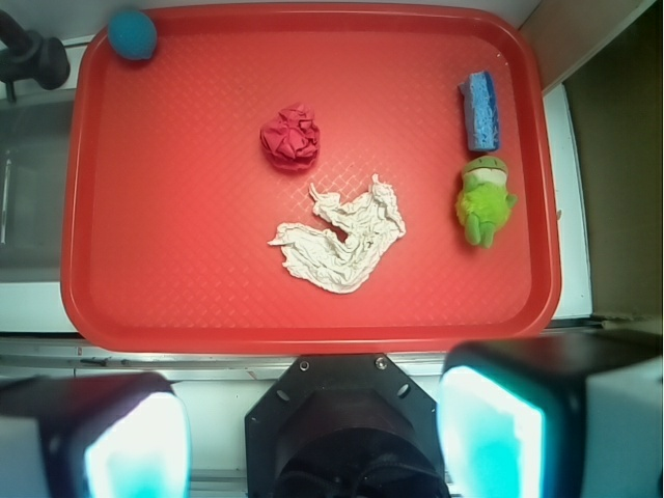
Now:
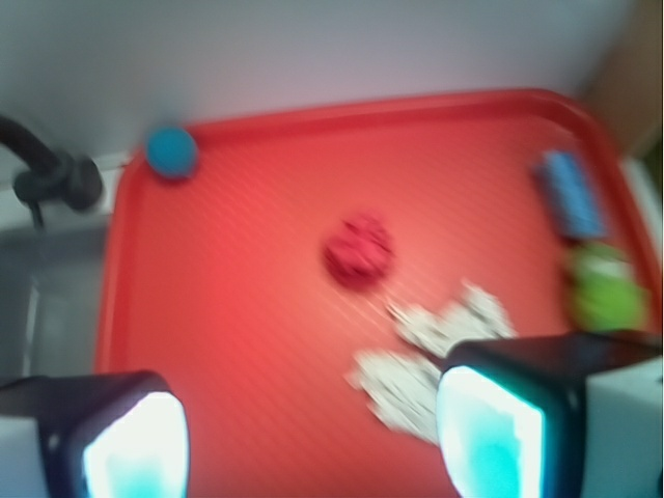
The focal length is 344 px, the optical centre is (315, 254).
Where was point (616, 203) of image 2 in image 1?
[524, 125]
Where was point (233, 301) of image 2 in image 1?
[181, 174]
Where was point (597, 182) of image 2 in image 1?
[513, 104]
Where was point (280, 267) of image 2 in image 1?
[223, 149]
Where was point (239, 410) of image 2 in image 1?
[181, 261]
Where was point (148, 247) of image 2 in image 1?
[109, 122]
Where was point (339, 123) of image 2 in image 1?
[290, 21]
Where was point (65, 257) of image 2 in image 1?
[36, 129]
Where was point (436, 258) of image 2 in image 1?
[356, 154]
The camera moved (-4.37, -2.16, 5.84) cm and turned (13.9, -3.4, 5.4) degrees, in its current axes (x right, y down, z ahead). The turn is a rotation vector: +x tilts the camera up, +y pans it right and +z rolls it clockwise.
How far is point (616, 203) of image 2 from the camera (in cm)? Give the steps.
In image 1: (524, 125)
Lens distortion: too large to triangulate
Depth by eye ≈ 26.7 cm
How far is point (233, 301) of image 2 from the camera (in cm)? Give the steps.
In image 1: (181, 174)
Lens distortion: small
Without the rotation = (181, 174) rotated by (-13.9, 3.4, -5.4) degrees = (204, 271)
Shift in y = 271 − 301 = -30 px
Pixels from centre = 271 − 254 = 17 px
Depth = (focal length × move down − pixels from centre × move ahead) ÷ shift = (344 × (-2.16) − 17 × 5.84) ÷ (-30) = (-743.04 − 99.28) ÷ (-30) = -842.32 ÷ (-30) = 28.1 cm
